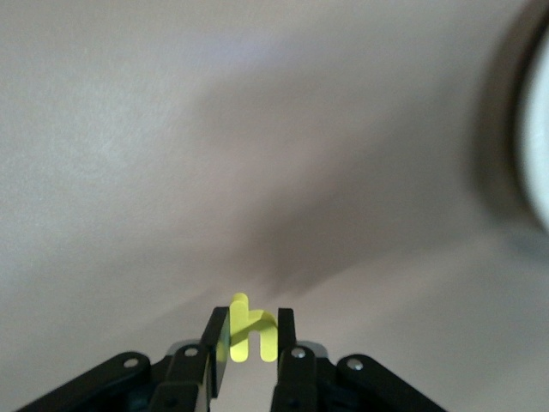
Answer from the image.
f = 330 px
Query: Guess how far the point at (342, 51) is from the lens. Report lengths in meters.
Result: 0.174 meters
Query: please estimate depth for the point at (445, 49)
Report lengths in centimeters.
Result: 17.7 centimeters
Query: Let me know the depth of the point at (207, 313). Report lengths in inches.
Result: 8.4 inches
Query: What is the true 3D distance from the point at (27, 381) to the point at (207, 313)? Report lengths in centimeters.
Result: 12.8 centimeters
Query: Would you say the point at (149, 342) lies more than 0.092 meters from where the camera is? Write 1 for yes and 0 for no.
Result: 1
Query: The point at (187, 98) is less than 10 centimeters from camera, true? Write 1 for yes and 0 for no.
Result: 0
